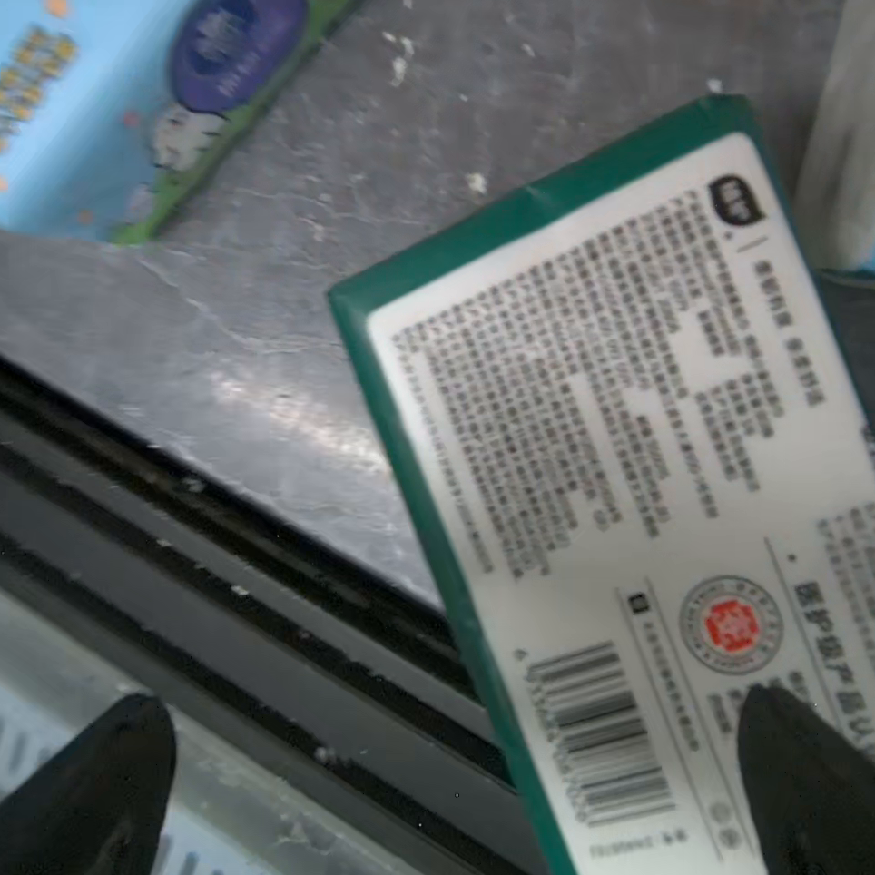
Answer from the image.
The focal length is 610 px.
Relative to the jaws, the side-to-side position of the green pack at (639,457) is 3.4 centimeters right.
On the wrist cam picture, the green pack is away from where the fingers aim, vertically, by 2.3 centimeters up.
In the gripper's forward direction, the gap from the tips to the green pack measures 3.4 centimeters.
